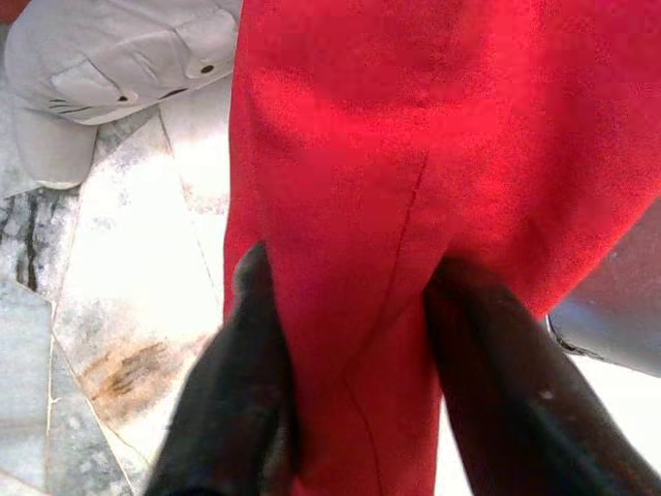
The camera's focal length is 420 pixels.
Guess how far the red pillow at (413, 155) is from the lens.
6.0cm
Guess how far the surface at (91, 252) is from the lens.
66.1cm
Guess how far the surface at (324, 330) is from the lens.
6.3cm
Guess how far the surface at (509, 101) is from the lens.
6.5cm
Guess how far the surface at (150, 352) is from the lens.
67.0cm
